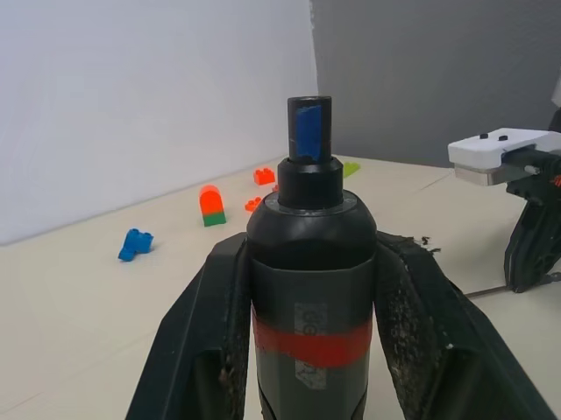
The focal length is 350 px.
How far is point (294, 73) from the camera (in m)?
0.801
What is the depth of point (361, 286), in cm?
8.1
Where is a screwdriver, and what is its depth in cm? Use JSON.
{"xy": [311, 289], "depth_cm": 7.8}
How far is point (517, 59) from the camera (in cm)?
53.9
